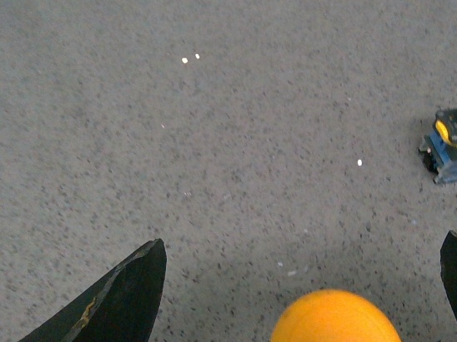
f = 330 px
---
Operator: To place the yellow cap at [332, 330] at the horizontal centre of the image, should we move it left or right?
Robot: left
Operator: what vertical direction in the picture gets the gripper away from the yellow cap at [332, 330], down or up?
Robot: up
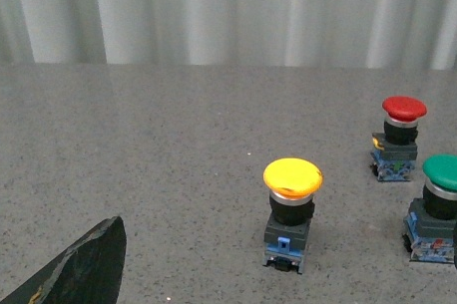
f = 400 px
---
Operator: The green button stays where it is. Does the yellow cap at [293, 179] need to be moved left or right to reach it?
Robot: right
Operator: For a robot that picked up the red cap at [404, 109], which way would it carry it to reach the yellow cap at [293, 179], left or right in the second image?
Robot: left
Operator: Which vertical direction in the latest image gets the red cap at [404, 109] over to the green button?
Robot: down
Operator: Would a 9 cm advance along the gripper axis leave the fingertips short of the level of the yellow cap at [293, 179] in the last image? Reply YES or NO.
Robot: YES
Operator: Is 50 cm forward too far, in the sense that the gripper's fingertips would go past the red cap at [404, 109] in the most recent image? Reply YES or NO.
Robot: YES
